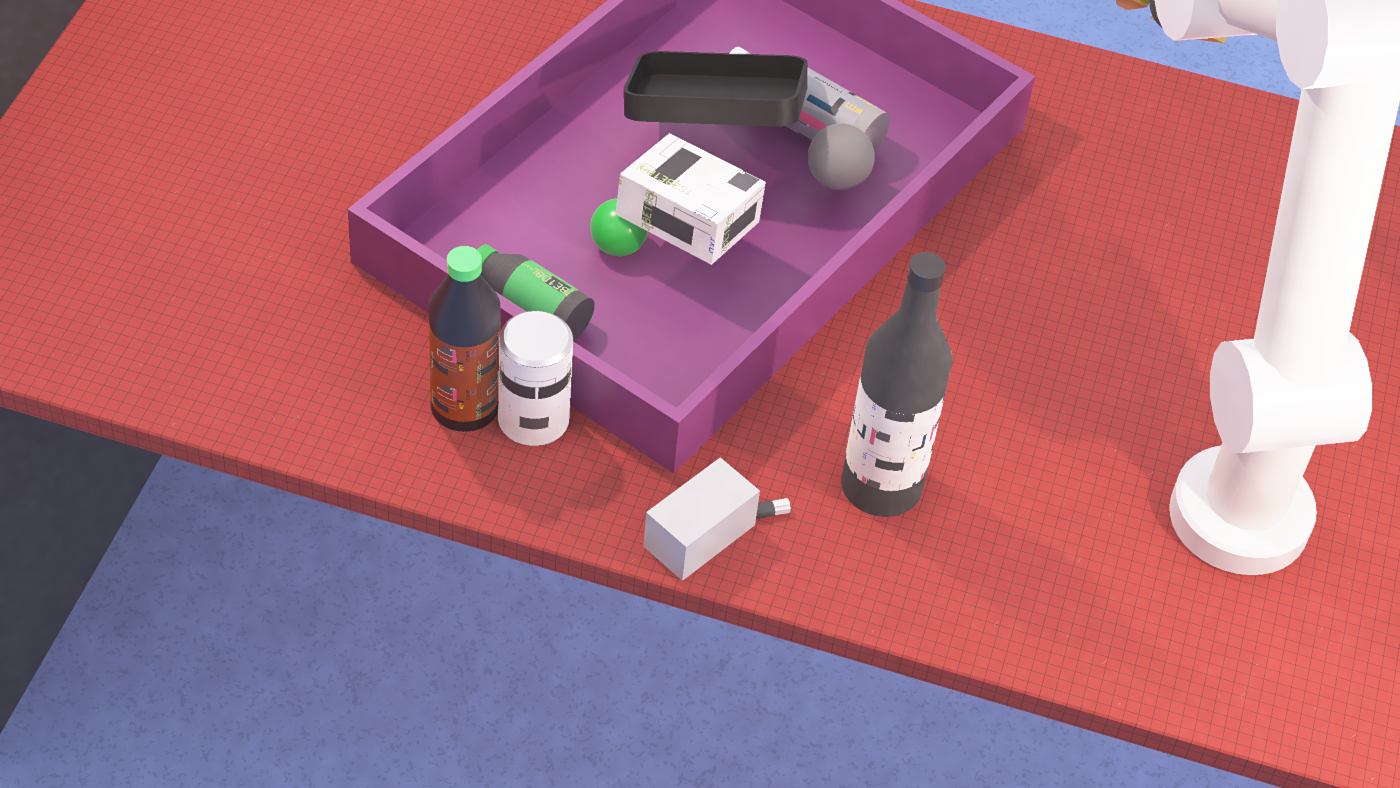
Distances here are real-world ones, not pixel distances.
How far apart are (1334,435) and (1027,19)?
188.9 cm

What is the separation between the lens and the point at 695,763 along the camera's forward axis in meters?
3.030

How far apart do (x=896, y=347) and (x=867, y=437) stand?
116 mm

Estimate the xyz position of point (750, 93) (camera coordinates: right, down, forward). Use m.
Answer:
(0.051, -0.302, 2.507)

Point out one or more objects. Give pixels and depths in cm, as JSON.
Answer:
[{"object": "box", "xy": [690, 198], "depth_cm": 236.7}, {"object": "tray", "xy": [716, 88], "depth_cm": 252.2}]

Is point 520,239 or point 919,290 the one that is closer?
point 919,290

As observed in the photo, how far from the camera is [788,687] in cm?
310.8

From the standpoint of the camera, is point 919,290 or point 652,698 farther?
point 652,698

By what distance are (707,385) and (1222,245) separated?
0.603 meters

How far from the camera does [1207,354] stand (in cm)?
243.9

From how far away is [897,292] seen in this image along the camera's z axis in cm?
246.2

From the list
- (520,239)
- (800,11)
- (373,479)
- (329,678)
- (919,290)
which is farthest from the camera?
(329,678)

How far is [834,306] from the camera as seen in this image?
2425mm

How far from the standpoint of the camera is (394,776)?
298.9cm

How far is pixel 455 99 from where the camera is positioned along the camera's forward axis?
2589 mm

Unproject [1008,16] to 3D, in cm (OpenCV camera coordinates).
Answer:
(48.6, -59.4, 392.9)

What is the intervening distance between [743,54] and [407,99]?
0.352m

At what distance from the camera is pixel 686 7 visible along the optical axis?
2.700 meters
